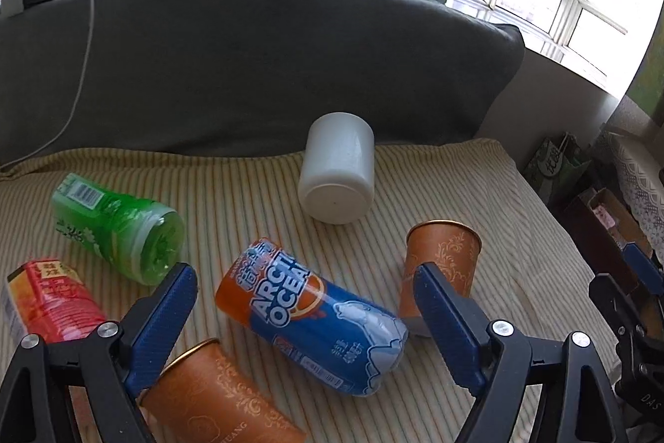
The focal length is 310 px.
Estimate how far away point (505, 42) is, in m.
0.376
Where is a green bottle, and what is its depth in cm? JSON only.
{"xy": [117, 226], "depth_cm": 18.9}
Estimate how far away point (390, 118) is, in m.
0.424
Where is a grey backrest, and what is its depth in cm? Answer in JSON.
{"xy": [237, 61], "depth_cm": 30.7}
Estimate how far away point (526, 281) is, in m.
0.272
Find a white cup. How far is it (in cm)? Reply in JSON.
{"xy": [337, 175], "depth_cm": 25.7}
